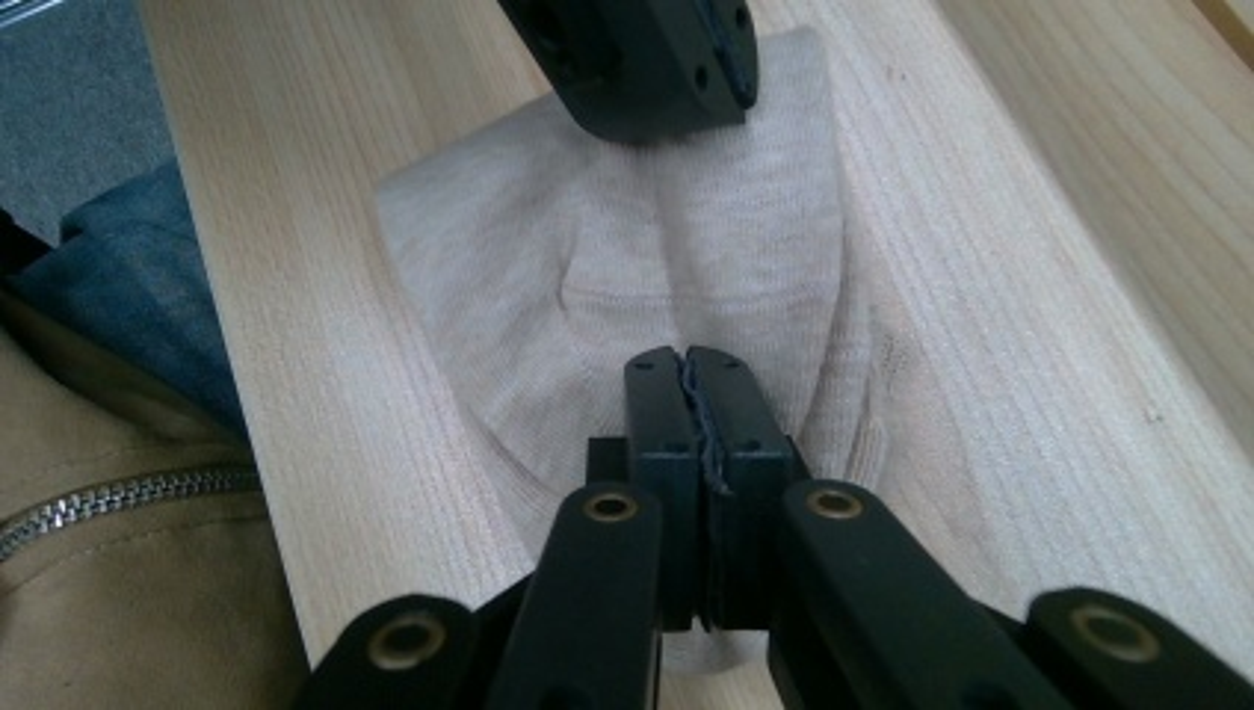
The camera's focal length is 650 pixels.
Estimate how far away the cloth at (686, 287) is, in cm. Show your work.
True size ≈ 8.6 cm
Endpoints: (430, 339), (851, 254)
Apparent size = √((851 - 430)² + (339 - 254)²) = 429 px
Depth = focal length · true size / apparent size = 650 · 8.6 / 429 = 13.0 cm
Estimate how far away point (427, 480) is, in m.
0.127
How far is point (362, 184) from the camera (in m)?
0.143
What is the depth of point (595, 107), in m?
0.112
